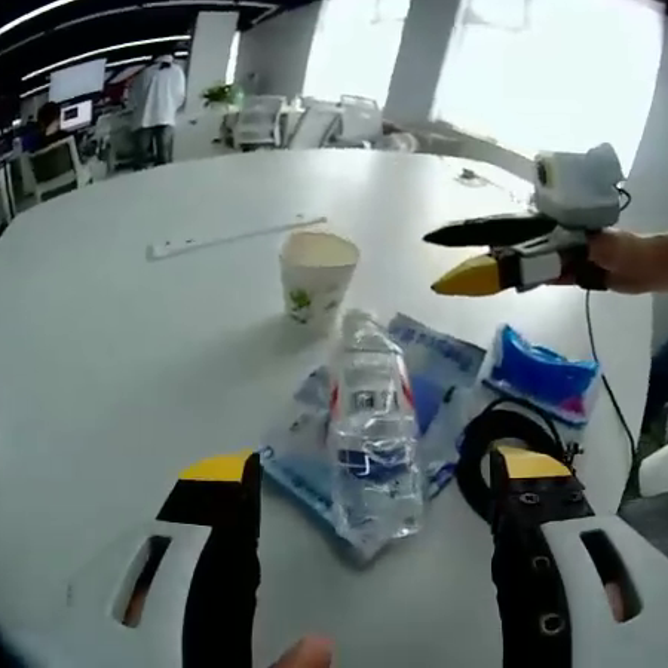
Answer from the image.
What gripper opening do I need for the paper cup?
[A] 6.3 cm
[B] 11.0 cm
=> [A]
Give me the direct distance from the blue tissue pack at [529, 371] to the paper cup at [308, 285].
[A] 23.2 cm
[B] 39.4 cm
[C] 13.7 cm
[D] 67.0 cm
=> [A]
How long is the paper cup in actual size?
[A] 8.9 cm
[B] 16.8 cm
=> [A]
